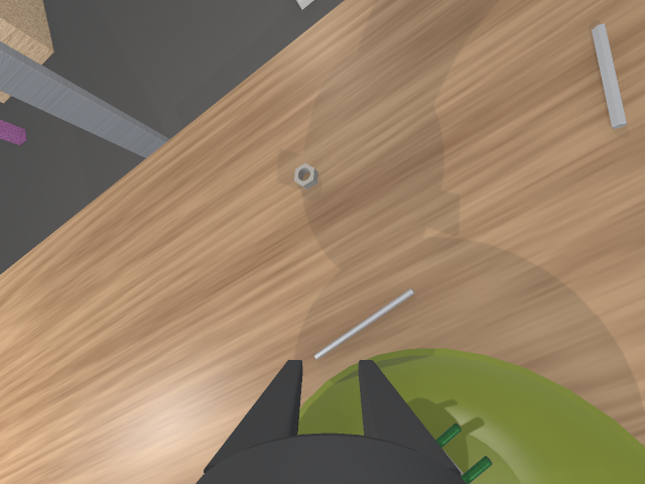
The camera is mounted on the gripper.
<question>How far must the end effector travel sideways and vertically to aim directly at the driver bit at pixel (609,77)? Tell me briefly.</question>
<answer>Approximately 15.8 centimeters to the right and 13.2 centimeters up.</answer>
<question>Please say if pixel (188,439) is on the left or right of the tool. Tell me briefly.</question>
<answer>Left.</answer>
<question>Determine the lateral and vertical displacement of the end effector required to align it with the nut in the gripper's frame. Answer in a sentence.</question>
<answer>Jog 2.2 centimeters to the left and 7.2 centimeters up.</answer>
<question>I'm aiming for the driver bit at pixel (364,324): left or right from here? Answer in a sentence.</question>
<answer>I'm going with right.</answer>
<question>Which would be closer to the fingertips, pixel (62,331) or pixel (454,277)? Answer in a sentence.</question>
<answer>Closer one's pixel (454,277).</answer>
